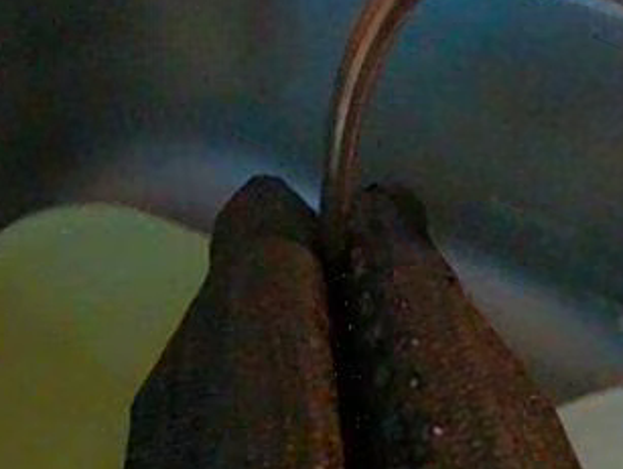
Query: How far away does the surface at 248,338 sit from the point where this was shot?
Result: 0.067 m
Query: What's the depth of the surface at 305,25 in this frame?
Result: 0.393 m
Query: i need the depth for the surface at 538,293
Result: 0.426 m
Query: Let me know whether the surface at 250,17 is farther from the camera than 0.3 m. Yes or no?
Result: yes
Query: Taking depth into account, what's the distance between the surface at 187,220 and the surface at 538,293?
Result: 0.182 m
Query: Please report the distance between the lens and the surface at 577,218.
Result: 0.407 m
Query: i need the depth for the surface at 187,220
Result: 0.414 m
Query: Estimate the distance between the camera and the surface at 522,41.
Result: 0.376 m
